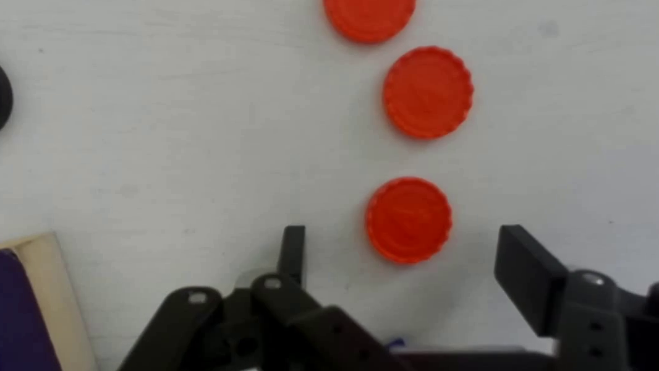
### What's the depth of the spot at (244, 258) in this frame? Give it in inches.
6.4 inches.

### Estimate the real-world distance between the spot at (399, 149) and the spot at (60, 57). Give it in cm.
11.9 centimetres.

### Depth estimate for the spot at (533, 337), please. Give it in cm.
18.1 centimetres.

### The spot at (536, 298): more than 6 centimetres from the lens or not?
Yep.

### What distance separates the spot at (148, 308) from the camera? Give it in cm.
16.1 centimetres.

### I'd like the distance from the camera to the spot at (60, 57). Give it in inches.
5.8 inches.

